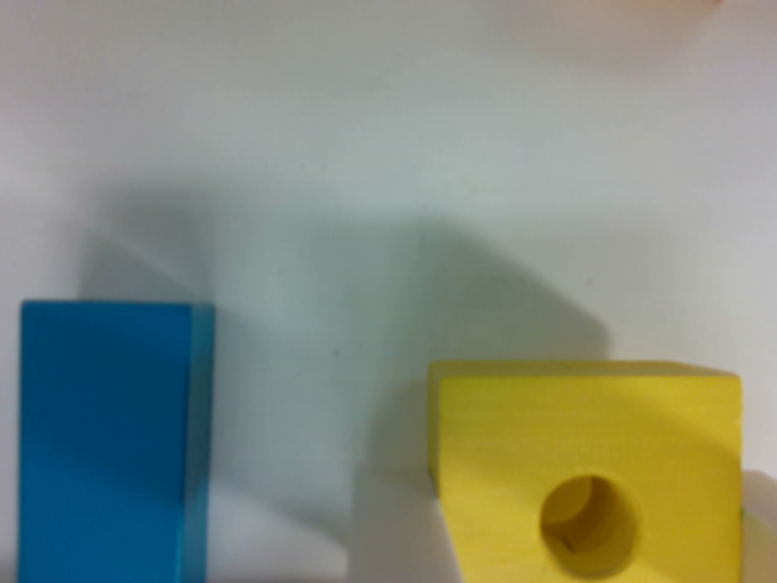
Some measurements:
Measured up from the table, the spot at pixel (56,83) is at 0.000 metres.
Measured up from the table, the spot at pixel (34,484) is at 0.028 metres.
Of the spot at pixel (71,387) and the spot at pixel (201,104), the spot at pixel (71,387) is higher.
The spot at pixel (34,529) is 0.028 metres above the table.
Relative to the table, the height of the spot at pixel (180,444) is 0.028 metres.
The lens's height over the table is 0.155 metres.
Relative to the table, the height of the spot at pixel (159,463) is 0.028 metres.
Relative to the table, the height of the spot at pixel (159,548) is 0.028 metres.
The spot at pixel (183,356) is 0.028 metres above the table.
